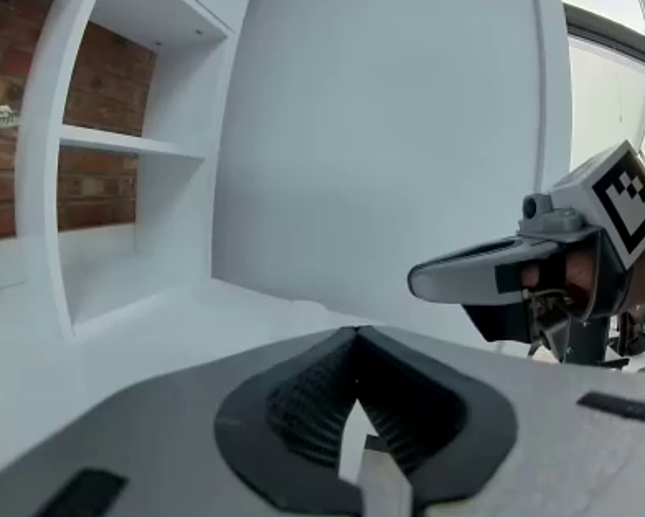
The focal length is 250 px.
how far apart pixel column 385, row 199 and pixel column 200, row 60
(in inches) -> Taking depth into account, pixel column 385, row 199 and pixel column 200, row 60 are 22.5 in apart.
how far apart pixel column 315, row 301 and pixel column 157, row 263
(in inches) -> Taking depth into account, pixel column 315, row 301 and pixel column 157, row 263 are 18.6 in apart.
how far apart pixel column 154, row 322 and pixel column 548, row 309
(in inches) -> Taking depth into account, pixel column 154, row 322 and pixel column 548, row 309 are 18.4 in apart.
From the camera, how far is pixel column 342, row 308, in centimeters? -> The camera is separated from pixel column 342, row 308 by 79.9 cm.
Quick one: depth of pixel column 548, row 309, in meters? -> Relative to the camera, pixel column 548, row 309 sits at a depth of 0.146 m.
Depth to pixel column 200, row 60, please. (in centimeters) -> From the viewpoint of this photo, pixel column 200, row 60 is 38.4 cm away.
